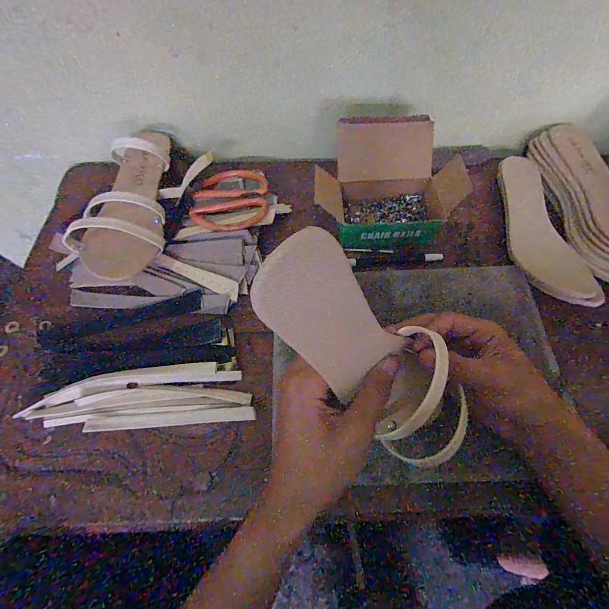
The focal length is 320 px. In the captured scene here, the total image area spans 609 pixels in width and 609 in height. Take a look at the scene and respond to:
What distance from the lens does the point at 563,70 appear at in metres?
0.374

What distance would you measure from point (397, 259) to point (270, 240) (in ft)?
0.512

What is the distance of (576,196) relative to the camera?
1.237 ft

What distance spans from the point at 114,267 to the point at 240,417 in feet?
0.692

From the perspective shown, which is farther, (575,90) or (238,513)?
(575,90)

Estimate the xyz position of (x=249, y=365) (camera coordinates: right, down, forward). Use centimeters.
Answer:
(-5.8, 6.3, 33.3)

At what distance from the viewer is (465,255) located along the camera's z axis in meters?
0.382

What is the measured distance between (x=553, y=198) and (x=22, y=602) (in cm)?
60.6

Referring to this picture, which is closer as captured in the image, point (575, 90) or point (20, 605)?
point (20, 605)

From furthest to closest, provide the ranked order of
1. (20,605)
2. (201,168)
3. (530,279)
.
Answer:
(201,168)
(530,279)
(20,605)

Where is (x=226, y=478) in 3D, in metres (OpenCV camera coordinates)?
(-0.074, 0.162, 0.304)

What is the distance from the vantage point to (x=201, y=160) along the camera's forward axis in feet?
1.274

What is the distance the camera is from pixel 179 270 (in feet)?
1.216

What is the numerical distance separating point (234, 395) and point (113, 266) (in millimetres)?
193

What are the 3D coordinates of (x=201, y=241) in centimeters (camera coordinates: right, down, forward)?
(-12.2, -7.4, 37.1)

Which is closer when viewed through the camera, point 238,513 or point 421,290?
point 238,513

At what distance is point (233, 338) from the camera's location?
347 millimetres

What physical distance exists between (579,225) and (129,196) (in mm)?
519

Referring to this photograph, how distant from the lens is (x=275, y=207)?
0.396 meters

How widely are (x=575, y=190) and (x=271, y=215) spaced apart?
0.381m

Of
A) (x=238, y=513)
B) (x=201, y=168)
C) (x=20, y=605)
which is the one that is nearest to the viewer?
(x=20, y=605)

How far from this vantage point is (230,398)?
0.318 metres

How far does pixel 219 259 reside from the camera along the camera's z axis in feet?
1.222
